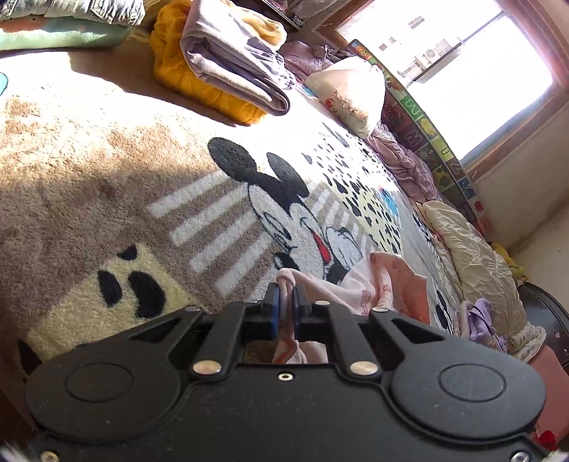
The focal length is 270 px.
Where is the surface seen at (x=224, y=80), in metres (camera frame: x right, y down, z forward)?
(-0.069, -0.167, 0.260)

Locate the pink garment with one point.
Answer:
[359, 288]

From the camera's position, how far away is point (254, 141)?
1.079 ft

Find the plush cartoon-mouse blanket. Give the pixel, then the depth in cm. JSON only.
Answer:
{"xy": [117, 185], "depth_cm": 14.9}

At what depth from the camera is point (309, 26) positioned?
1465mm

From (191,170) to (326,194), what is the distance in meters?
0.241

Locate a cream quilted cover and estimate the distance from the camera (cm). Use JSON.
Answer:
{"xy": [473, 256], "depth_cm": 93.7}

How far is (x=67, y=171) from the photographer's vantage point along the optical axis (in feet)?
0.404

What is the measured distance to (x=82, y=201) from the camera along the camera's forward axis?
12.5cm

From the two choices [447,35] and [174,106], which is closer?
[174,106]

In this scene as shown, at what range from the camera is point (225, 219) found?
209 mm

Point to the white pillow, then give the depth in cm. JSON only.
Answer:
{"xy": [350, 94], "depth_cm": 103.9}

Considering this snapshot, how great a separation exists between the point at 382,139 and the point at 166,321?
4.593 feet

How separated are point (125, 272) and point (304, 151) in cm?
38.6

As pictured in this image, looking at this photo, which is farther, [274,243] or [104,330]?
[274,243]

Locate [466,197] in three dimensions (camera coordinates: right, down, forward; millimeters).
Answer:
(1291, -222, 1561)

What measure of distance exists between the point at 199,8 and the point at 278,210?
27.5cm

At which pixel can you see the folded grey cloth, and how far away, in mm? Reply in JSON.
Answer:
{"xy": [235, 53], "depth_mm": 254}

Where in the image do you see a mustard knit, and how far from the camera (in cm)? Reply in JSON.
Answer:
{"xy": [185, 78], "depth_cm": 24.5}

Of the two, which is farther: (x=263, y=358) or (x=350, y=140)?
(x=350, y=140)

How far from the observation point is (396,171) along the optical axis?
4.225 feet

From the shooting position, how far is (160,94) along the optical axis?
0.237 meters

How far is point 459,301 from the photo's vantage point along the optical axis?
86.1 centimetres
